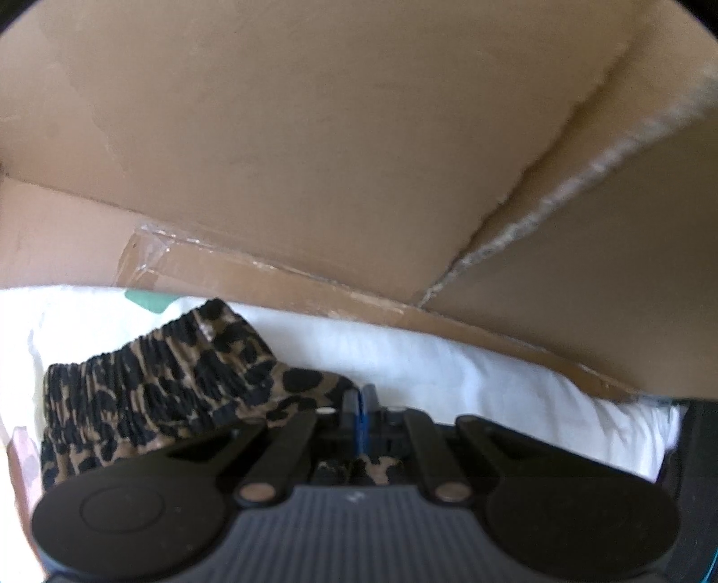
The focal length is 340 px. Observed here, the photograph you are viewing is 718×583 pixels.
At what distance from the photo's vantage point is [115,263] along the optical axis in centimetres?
19.8

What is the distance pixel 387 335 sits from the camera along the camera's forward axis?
0.180 meters

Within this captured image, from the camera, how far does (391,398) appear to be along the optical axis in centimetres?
16.9

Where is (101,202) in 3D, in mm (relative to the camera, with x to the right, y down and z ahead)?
(-215, -84, 207)

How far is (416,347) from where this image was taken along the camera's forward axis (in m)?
0.179

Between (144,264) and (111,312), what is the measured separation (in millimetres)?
42

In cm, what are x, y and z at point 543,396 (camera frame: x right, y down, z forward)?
(10.8, 5.5, 17.0)

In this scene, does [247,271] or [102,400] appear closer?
[102,400]

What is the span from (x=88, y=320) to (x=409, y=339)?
0.212m

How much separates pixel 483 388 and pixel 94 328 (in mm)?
248

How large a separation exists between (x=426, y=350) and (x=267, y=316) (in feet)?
0.292

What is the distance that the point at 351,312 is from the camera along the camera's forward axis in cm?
19.2

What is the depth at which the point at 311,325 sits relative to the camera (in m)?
0.180

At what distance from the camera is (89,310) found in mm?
173

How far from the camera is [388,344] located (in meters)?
0.178

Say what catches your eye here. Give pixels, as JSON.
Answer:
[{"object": "brown cardboard box", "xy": [314, 135]}]
